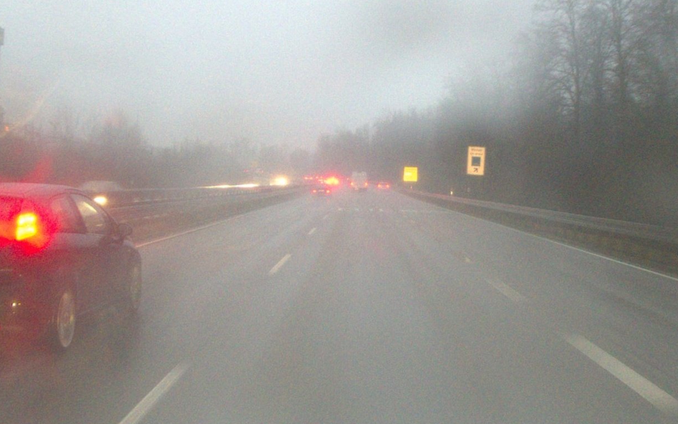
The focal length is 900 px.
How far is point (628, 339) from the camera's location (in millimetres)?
9080

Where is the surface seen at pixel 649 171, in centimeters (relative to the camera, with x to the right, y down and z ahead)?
(1073, -135, 3034)

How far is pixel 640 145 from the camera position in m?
30.9

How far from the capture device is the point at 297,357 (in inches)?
311

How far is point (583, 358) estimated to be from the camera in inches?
320

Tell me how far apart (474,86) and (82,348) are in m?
55.2

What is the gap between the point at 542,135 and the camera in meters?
60.5

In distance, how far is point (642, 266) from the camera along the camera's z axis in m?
17.9

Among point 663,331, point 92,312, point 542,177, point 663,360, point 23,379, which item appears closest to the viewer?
point 23,379

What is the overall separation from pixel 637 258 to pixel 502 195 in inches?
1650

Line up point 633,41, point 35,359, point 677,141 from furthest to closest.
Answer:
point 633,41 > point 677,141 > point 35,359

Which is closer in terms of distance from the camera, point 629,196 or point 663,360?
point 663,360

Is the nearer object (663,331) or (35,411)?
(35,411)

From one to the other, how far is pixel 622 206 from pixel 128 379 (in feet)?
94.0

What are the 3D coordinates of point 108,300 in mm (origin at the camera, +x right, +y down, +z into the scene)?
(-2267, 825, 8991)

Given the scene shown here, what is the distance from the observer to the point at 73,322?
335 inches

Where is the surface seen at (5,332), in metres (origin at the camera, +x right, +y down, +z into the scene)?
(-2.35, 0.81, 6.49)

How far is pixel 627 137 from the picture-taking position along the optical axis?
3438cm

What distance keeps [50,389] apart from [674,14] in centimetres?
2898

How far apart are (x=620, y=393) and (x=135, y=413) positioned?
11.6 feet

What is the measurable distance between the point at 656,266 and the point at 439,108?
4438 cm

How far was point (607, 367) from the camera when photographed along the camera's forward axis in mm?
7497

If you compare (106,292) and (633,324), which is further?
(633,324)
